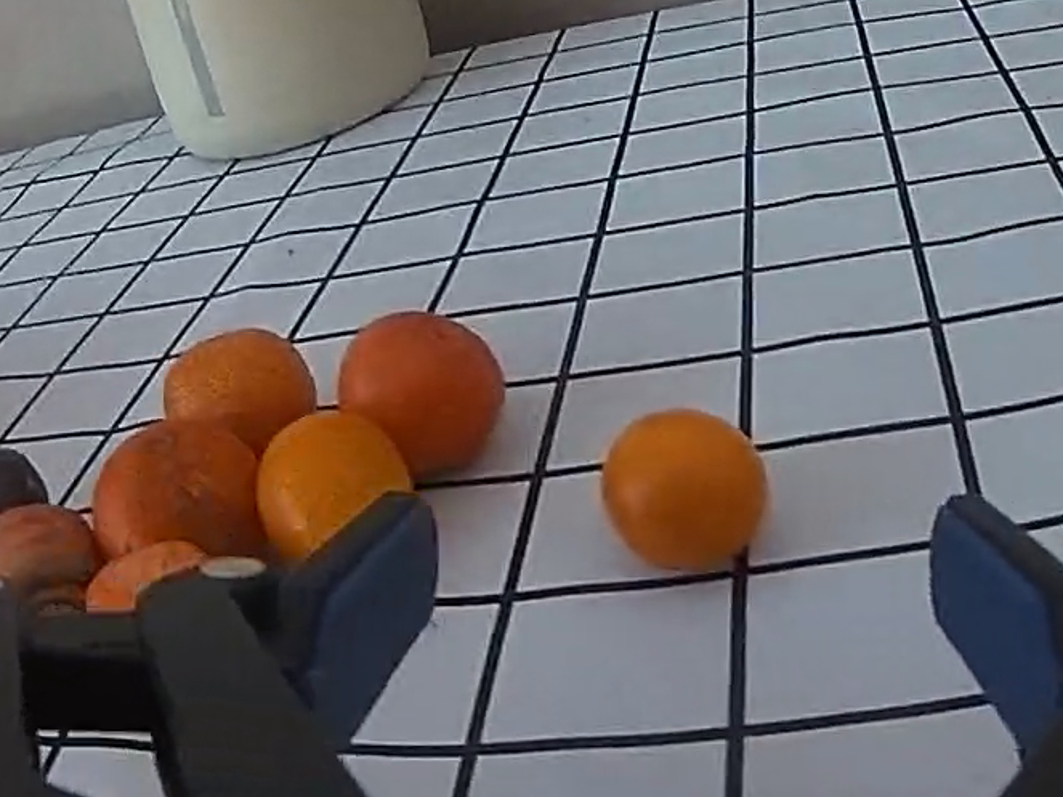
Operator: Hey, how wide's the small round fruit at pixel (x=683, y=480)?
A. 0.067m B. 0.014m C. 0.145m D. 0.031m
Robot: D
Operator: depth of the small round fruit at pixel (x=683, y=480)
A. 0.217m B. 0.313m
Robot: A
